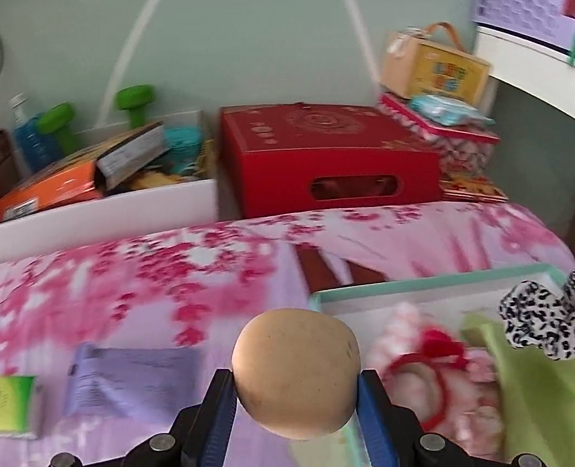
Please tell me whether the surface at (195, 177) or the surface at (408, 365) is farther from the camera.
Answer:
surface at (195, 177)
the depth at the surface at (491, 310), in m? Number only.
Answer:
0.283
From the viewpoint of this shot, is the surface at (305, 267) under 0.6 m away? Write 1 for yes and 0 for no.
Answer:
1
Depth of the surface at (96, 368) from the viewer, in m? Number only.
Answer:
0.197
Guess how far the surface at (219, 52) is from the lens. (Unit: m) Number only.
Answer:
0.567
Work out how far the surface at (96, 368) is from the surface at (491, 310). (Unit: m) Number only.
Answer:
0.346
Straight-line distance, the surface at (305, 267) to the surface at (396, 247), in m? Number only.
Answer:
0.106
